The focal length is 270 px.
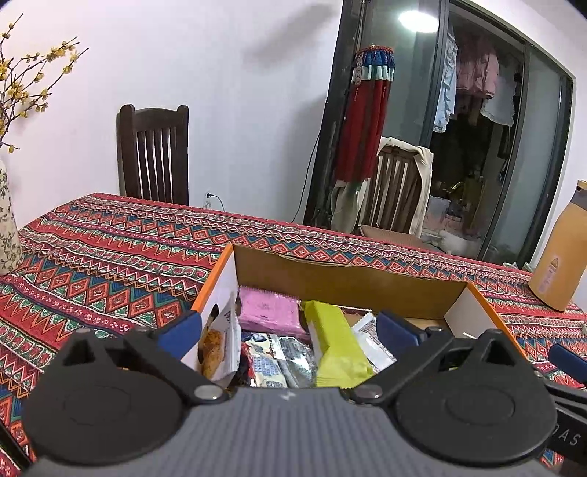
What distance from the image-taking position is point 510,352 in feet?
0.227

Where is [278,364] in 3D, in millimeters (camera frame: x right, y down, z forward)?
(-9, 90, 193)

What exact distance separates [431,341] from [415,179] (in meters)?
1.576

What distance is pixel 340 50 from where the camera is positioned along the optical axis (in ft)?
4.518

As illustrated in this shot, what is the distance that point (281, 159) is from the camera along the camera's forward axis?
1.752 meters

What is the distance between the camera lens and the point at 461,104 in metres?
2.354

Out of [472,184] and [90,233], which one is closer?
[90,233]

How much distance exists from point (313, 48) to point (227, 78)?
1.982 feet

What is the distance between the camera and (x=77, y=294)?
269 millimetres

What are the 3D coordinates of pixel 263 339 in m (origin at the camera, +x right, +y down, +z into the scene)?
(-0.022, 0.079, 0.220)

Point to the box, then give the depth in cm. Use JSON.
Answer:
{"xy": [341, 278], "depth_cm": 32.5}

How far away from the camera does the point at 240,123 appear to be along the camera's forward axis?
64.34 inches

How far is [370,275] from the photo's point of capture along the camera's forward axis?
321mm

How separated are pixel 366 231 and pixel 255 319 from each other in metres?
1.294

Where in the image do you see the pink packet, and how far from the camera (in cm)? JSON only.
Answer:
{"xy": [269, 310], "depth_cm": 28.7}

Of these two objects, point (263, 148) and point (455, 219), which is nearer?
point (263, 148)

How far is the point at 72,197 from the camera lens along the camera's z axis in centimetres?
51.0

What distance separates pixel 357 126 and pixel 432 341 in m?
1.386

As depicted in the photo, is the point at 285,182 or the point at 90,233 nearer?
the point at 90,233

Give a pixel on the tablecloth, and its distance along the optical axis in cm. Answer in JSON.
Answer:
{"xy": [109, 250], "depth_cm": 37.2}
